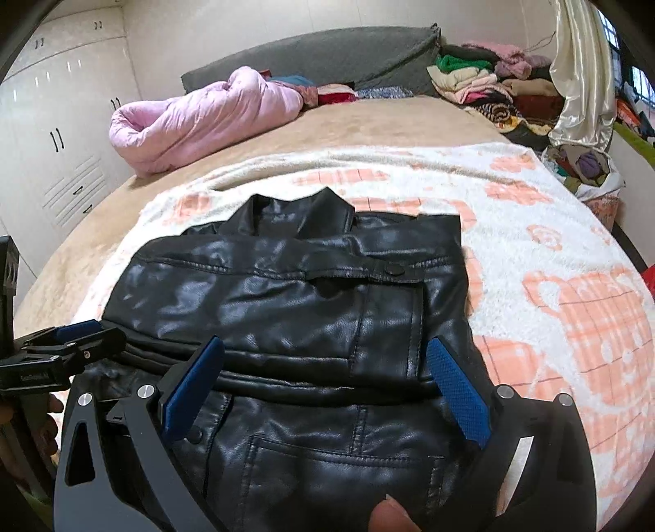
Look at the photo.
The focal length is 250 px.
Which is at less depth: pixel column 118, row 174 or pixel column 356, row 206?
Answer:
pixel column 356, row 206
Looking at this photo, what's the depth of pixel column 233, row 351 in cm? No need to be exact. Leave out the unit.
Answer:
18
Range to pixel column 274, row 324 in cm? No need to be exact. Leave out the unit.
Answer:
19
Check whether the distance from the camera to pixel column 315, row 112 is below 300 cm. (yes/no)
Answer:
yes
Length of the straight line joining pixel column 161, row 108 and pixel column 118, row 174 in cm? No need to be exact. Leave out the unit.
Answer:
160
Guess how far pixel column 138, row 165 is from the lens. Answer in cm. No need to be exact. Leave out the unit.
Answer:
87
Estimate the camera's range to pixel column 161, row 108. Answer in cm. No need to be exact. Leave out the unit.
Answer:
82
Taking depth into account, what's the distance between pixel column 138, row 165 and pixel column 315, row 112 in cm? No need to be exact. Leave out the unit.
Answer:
95
